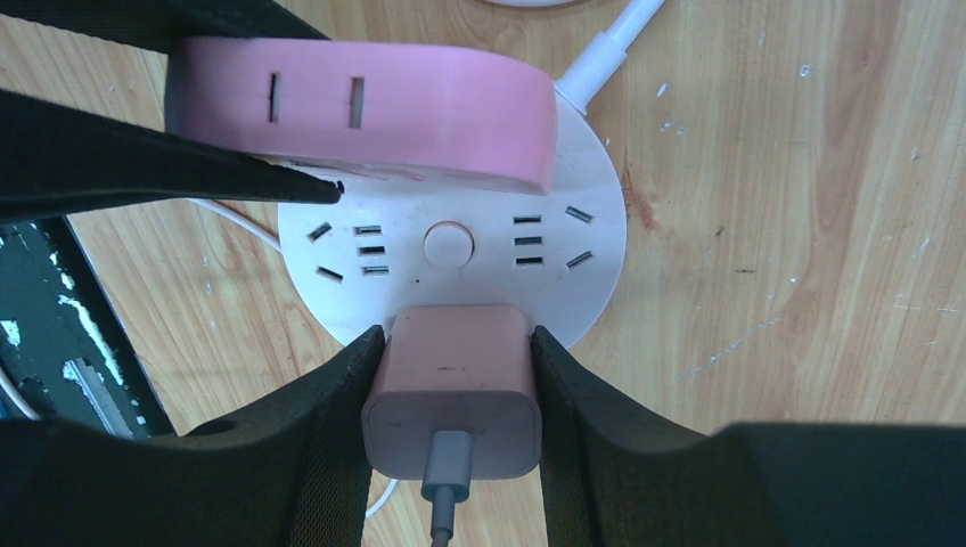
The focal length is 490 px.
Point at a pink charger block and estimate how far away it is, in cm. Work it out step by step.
Position in the image: (381, 111)
Edges: (169, 88), (555, 126)
Apparent span = √((555 - 169)² + (126 - 88)²) = 388 px
Physical span ≈ 5.8 cm
Depth = focal length · physical span / apparent span = 490 · 5.8 / 388 = 7.3 cm
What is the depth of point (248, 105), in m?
0.07
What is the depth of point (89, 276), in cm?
19.0
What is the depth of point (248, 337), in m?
0.20
